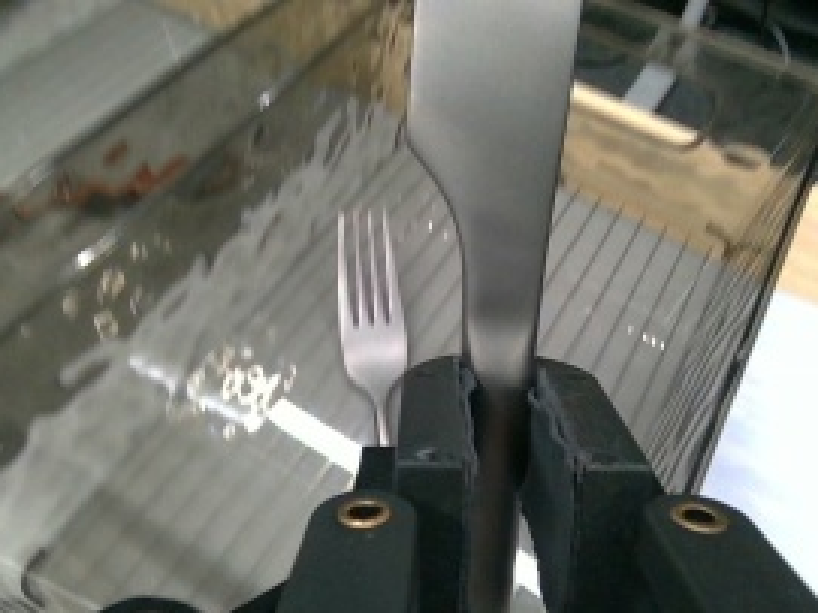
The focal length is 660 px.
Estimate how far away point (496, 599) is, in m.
0.093
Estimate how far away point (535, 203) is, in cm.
8.2
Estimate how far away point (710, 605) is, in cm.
5.6
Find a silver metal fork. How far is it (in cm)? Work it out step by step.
Position in the image: (372, 321)
Opposite edges: (339, 326), (405, 326)
Span in the image = 405 - 339 = 66 px
Real span ≈ 2.5 cm
Depth = focal length * real span / span in the image = 660 * 2.5 / 66 = 25.0 cm
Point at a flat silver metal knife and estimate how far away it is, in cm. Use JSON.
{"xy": [499, 197], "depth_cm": 8.2}
